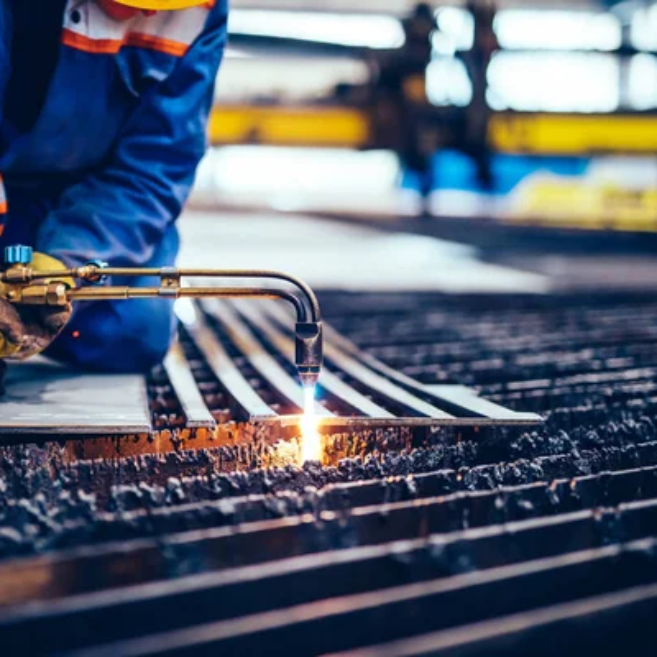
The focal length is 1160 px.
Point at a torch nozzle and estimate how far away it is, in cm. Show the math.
Pixel: (307, 352)
Opposite edges: (307, 322), (307, 386)
Span in pixels = 386 − 322 = 64 px
Physical span ≈ 6.2 cm
Distance = focal length × physical span ÷ span in pixels = 1160 × 6.2 ÷ 64 = 112.4 cm
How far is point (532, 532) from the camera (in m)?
0.92
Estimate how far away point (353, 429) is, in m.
1.14
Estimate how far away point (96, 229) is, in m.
1.32
